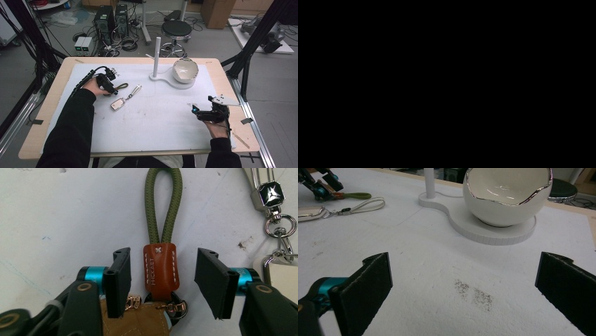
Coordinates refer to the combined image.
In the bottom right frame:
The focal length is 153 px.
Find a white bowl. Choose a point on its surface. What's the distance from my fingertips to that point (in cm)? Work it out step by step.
Where the fingertips would meet: pixel (458, 263), depth ≈ 11.2 cm
White bowl: pixel (508, 194), depth ≈ 27.9 cm
Ahead = object depth - fingertip depth = 27.9 - 11.2 = 16.7 cm
Right of the fingertips ≈ 10.5 cm
Down from the fingertips ≈ -11.6 cm
Straight-line distance = √(ahead² + right² + down²) = √(16.7² + 10.5² + (-11.6)²) = 22.9 cm
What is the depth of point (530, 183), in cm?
24.9
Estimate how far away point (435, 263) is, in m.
0.221
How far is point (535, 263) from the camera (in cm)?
22.1
